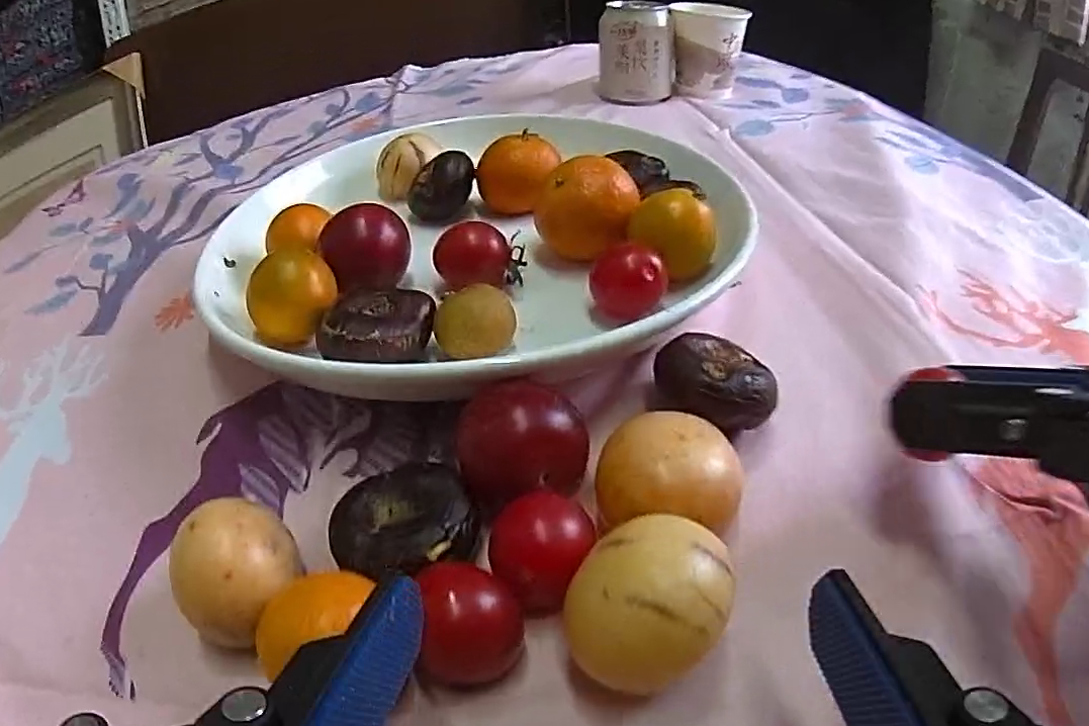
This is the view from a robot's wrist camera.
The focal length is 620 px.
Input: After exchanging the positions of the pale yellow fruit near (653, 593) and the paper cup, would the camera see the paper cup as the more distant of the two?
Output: No.
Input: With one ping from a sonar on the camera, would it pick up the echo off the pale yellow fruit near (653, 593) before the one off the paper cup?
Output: Yes.
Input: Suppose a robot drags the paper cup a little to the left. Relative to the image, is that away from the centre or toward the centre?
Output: Toward the centre.
